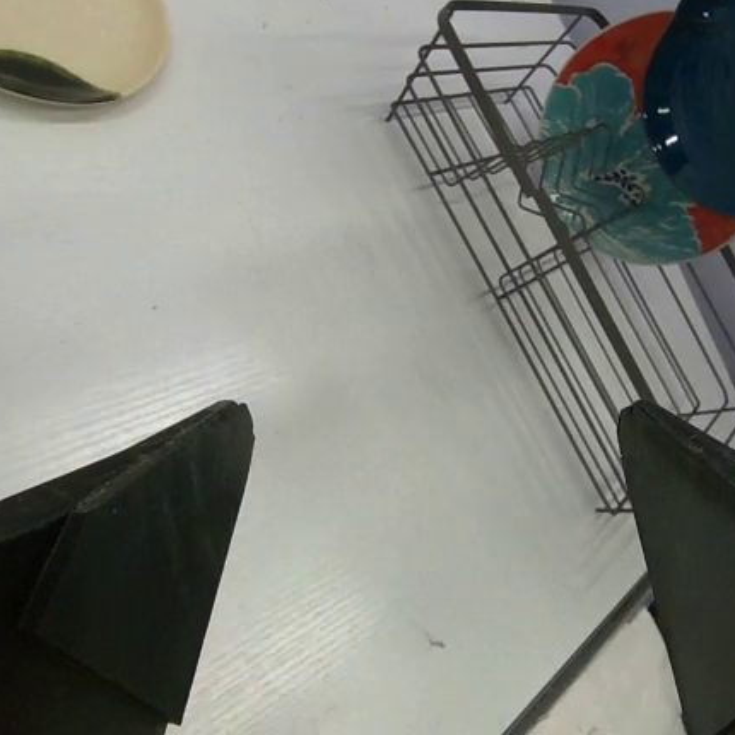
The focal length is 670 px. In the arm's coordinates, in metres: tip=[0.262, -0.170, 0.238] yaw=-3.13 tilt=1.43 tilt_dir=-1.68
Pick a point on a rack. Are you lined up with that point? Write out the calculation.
Rack: at (611, 334)
Going straight down, the gripper lands at: (133, 555)
Offset right in the picture ≈ 0.240 m
Offset up in the picture ≈ 0.153 m
Picture right, in the arm's axes = (cos(yaw), sin(yaw)) = (cos(-3.13), sin(-3.13)) = (-1.000, -0.012)
Picture up, in the arm's axes = (-sin(yaw), cos(yaw)) = (0.012, -1.000)
Move = offset right · picture right + offset up · picture up = 0.240 · (-1.000, -0.012) + 0.153 · (0.012, -1.000) = (-0.238, -0.156) m
Goal = tip + move = (0.262, -0.170) + (-0.238, -0.156) = (0.024, -0.326) m
Distance to move = √((-0.238)² + (-0.156)²) = 0.285 m
Lined up (within 0.02 m)? 0.285 ≥ 0.02, so no
